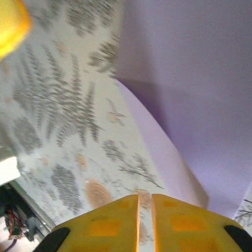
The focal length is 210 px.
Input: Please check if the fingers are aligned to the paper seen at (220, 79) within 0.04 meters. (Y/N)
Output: N
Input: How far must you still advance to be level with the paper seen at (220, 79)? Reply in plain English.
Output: Depth-wise, along the approach, the paper seen at (220, 79) lies in front of the fingers by 28 millimeters.
